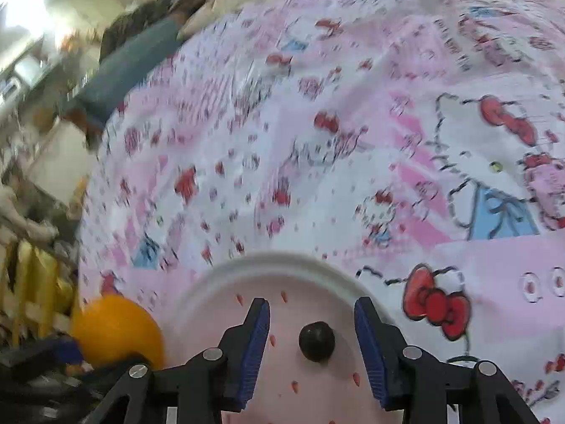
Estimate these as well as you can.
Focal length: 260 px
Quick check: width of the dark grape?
Roughly 2.3 centimeters.
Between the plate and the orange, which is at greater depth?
The plate is farther.
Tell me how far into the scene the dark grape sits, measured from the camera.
I'd estimate 14.5 centimeters.
